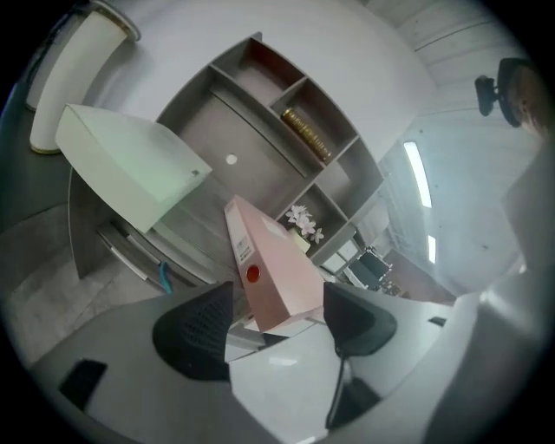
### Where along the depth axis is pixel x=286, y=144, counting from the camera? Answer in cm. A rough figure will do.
~51 cm.

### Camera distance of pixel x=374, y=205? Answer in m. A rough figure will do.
~0.78 m.

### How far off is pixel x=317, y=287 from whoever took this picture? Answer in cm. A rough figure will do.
~25 cm.

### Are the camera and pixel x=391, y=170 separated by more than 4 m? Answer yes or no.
No.

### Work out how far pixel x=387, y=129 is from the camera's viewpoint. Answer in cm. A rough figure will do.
~55 cm.

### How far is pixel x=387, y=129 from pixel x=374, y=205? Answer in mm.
~500 mm.

